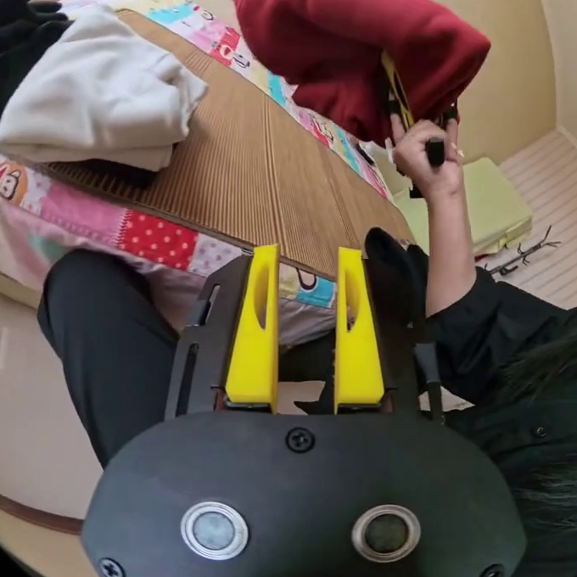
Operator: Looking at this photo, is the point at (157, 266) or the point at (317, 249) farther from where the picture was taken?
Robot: The point at (317, 249).
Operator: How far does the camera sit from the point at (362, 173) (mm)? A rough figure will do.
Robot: 1332 millimeters.
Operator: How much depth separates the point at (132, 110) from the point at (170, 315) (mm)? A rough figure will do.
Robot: 259 millimeters.
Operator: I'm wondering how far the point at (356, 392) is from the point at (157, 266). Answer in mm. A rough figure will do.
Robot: 346 millimeters.
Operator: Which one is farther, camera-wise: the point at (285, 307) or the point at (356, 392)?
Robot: The point at (285, 307).
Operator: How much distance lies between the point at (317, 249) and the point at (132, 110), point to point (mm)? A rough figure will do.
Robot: 480 millimeters.
